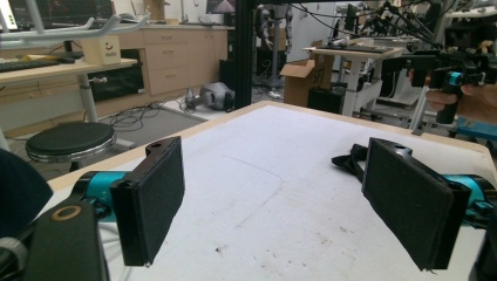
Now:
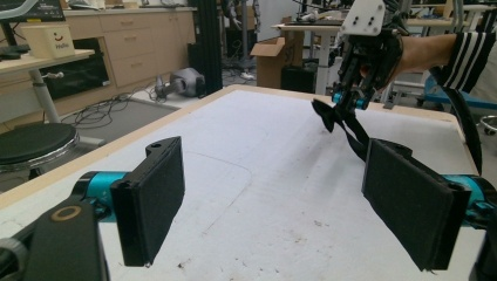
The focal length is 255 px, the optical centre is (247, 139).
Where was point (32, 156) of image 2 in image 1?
[74, 150]
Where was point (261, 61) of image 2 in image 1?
[290, 81]
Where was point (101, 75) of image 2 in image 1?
[138, 83]
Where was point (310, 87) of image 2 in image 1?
[336, 109]
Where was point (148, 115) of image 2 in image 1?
[176, 124]
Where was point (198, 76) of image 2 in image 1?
[227, 91]
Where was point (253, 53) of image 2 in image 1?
[283, 73]
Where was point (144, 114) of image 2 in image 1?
[173, 122]
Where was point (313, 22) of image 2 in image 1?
[344, 47]
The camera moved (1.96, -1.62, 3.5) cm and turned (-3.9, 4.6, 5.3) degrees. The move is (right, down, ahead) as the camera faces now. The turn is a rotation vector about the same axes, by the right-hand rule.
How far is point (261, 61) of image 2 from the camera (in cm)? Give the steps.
Match in image 1: (290, 81)
Lens distortion: small
Without the rotation = (290, 81) rotated by (3.9, -4.6, -5.3) degrees = (263, 60)
Disparity in x = 263 - 261 = 2 px, too small to triangulate
Depth by eye ≈ 230.7 cm
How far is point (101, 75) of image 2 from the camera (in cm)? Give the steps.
Match in image 1: (138, 83)
Lens distortion: small
Without the rotation = (138, 83) rotated by (3.9, -4.6, -5.3) degrees = (105, 74)
Disparity in x = 105 - 101 = 4 px, too small to triangulate
Depth by eye ≈ 248.9 cm
